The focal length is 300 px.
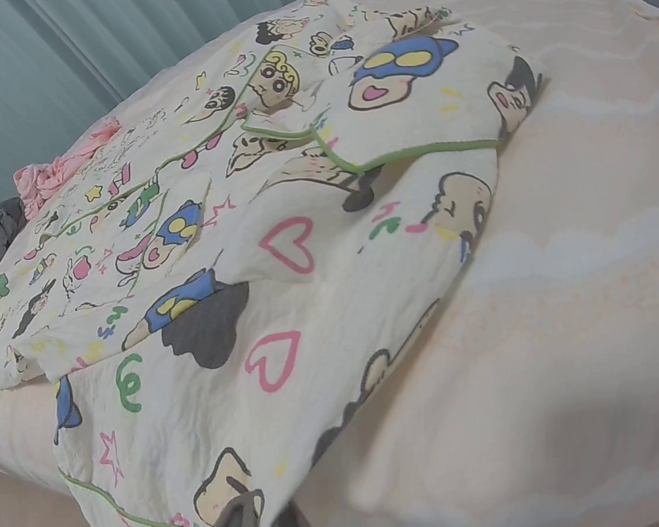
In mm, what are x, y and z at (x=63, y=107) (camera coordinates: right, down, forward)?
(-1425, -1018, 1282)

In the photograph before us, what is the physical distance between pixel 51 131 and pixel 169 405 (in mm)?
2218

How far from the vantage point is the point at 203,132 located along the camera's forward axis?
9.28 inches

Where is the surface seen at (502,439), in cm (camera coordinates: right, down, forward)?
(4.7, 4.2, 6.8)

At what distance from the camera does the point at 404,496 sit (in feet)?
0.220

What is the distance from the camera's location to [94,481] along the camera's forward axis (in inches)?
3.28

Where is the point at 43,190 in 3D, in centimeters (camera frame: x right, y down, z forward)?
(-67.9, -23.1, 55.1)

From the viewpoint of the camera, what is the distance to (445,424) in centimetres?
7.2

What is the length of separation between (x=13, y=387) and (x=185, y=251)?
18.7 centimetres

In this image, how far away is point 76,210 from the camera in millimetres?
270

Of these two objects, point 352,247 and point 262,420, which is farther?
point 352,247

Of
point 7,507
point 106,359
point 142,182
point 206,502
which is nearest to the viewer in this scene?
point 206,502

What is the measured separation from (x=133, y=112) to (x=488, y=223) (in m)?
0.803

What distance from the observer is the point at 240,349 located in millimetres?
94

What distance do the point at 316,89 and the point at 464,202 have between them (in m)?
0.161

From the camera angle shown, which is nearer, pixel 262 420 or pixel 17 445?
pixel 262 420

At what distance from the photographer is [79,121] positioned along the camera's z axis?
137.3 centimetres

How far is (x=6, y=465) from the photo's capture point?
0.418ft

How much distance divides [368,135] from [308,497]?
0.422ft

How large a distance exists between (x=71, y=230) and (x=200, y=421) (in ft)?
0.962

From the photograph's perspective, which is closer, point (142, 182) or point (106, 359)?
point (106, 359)

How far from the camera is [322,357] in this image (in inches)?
3.27

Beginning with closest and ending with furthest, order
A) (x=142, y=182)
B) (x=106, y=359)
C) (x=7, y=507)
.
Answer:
1. (x=106, y=359)
2. (x=142, y=182)
3. (x=7, y=507)
